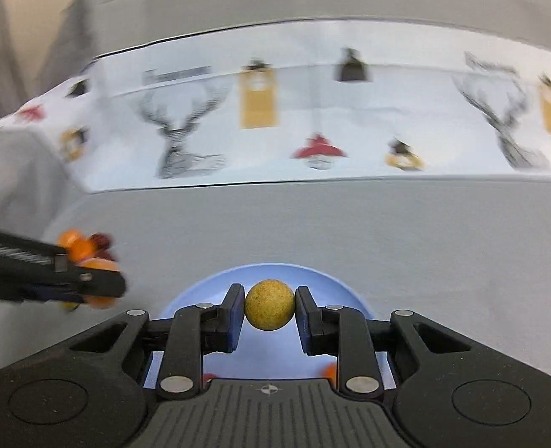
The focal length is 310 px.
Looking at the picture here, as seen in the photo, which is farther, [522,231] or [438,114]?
[438,114]

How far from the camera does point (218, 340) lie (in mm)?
94

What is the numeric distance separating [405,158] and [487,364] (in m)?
0.469

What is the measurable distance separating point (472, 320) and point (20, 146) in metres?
0.657

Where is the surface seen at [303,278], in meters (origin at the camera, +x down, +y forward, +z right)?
(0.052, 0.298, 0.027)

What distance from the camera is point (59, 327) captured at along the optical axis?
0.286 metres

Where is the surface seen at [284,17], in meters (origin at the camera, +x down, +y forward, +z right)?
(-0.368, 0.476, 0.018)

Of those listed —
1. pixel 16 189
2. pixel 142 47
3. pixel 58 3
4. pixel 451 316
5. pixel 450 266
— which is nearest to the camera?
pixel 451 316

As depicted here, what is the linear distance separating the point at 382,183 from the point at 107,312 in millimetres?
401

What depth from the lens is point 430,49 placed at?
460 millimetres

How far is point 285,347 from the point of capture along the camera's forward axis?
0.857 ft

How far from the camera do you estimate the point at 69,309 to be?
30.6 cm

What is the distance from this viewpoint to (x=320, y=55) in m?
0.491

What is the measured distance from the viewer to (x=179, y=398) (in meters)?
0.052

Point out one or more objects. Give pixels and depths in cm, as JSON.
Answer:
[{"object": "plate", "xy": [273, 354], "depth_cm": 25.7}, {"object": "fruit", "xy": [270, 304], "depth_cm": 12.2}]

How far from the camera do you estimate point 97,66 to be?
0.521 meters

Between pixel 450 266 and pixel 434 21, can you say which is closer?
pixel 450 266

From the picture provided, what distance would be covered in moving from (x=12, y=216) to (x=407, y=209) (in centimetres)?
57.1
